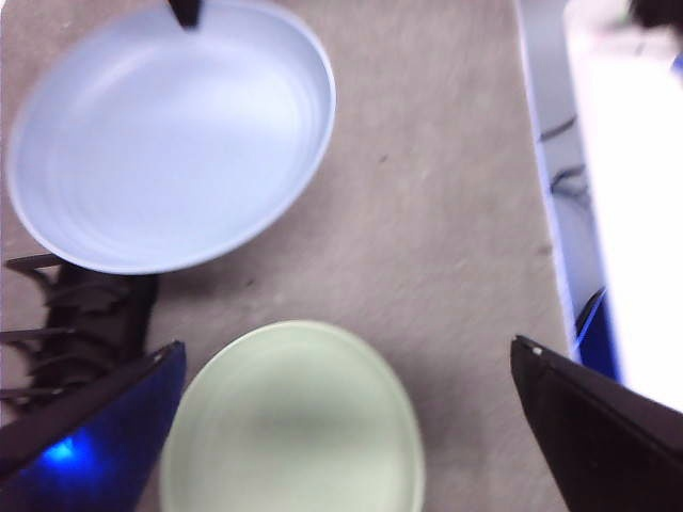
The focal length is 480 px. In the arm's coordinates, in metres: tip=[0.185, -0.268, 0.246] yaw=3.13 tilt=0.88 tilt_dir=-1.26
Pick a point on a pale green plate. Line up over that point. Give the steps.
Pale green plate: at (252, 442)
Where the gripper would land: (475, 440)
Offset right in the picture ≈ 0.002 m
Offset up in the picture ≈ -0.027 m
Picture right, in the arm's axes = (cos(yaw), sin(yaw)) = (cos(3.13), sin(3.13)) = (-1.000, 0.012)
Picture up, in the arm's axes = (-sin(yaw), cos(yaw)) = (-0.012, -1.000)
Move = offset right × picture right + offset up × picture up = 0.002 × (-1.000, 0.012) + (-0.027) × (-0.012, -1.000) = (-0.002, 0.027) m
Goal = tip + move = (0.185, -0.268) + (-0.002, 0.027) = (0.183, -0.241) m
Length of the move = √((-0.002)² + 0.027²) = 0.027 m
Lined up to begin with (within 0.02 m)? 0.027 ≥ 0.02, so no
